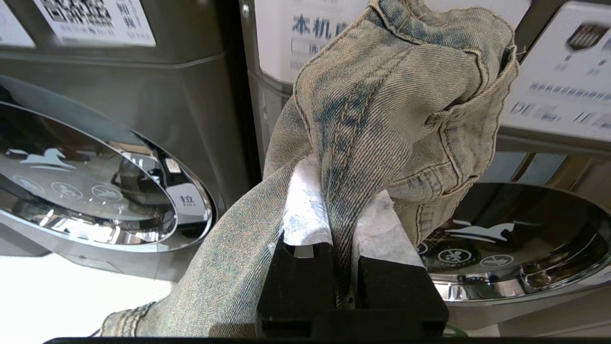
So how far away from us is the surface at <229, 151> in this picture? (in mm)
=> The surface at <229, 151> sits 453 millimeters from the camera.
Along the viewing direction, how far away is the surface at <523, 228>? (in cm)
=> The surface at <523, 228> sits 44.1 centimeters from the camera.
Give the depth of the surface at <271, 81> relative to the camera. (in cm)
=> The distance between the lens and the surface at <271, 81> is 29.8 centimeters.
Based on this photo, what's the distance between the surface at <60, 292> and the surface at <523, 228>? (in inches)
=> Measured point to point, the surface at <60, 292> and the surface at <523, 228> are 49.9 inches apart.
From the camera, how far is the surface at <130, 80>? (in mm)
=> From the lens, the surface at <130, 80> is about 337 millimeters away.
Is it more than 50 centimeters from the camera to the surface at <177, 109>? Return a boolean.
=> False
